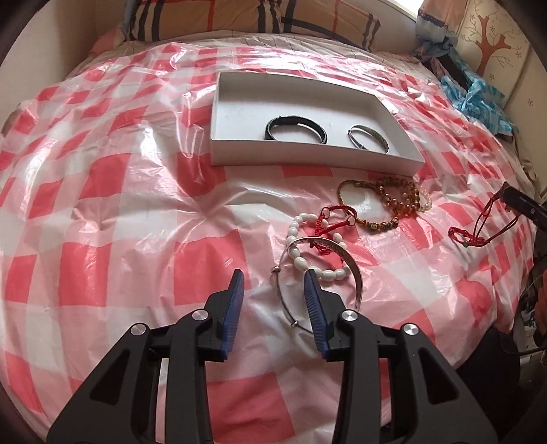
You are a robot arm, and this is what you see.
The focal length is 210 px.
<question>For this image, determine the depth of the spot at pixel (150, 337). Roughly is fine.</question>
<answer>0.06 m</answer>
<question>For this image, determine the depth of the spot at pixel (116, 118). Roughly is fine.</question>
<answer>0.22 m</answer>
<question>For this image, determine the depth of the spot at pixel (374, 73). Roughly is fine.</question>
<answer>0.52 m</answer>
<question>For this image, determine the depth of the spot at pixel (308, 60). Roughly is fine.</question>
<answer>0.47 m</answer>
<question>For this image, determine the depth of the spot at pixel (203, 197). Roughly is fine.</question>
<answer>0.19 m</answer>
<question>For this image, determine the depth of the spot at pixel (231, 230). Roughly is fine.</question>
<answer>0.16 m</answer>
